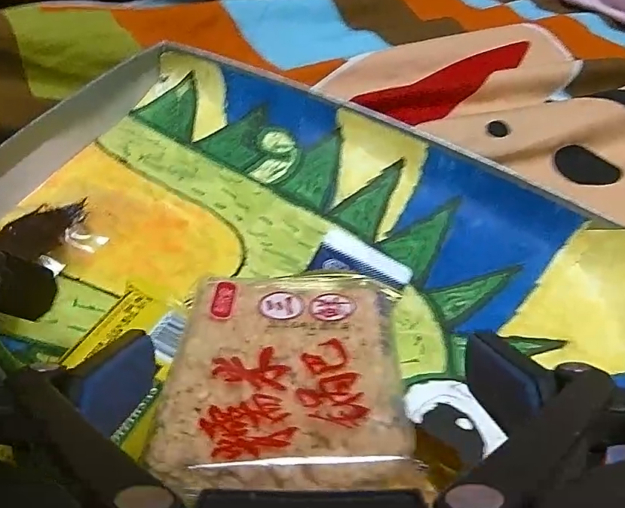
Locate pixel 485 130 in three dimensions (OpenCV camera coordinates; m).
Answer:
(0.104, -0.073, 0.324)

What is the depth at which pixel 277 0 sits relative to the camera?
1.343 ft

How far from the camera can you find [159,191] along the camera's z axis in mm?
282

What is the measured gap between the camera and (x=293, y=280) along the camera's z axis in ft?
0.720

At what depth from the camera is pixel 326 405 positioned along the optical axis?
0.543 ft

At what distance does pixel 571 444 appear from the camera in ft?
0.225

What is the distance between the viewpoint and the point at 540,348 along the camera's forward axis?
0.257m

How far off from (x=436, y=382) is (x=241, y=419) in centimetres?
10.7

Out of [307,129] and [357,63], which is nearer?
[307,129]

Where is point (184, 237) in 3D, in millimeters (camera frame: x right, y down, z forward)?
(-61, -8, 265)

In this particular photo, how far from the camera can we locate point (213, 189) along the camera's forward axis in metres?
0.290

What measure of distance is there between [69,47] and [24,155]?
0.279 ft

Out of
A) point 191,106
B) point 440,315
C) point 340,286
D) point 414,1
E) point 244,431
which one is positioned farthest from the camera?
point 414,1

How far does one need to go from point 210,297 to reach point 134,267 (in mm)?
59

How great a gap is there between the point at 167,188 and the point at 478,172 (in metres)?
0.167

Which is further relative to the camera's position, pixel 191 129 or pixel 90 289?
pixel 191 129

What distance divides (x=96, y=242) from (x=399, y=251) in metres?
0.149

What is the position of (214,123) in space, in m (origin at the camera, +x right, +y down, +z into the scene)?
(-0.057, -0.075, 0.318)

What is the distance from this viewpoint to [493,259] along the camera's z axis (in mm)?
289

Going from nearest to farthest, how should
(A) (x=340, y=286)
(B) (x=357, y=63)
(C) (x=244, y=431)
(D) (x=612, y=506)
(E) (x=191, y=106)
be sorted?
1. (D) (x=612, y=506)
2. (C) (x=244, y=431)
3. (A) (x=340, y=286)
4. (E) (x=191, y=106)
5. (B) (x=357, y=63)

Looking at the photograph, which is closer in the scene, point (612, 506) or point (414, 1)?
point (612, 506)

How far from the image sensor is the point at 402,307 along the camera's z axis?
0.853ft

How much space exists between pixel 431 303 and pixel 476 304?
2.4 centimetres
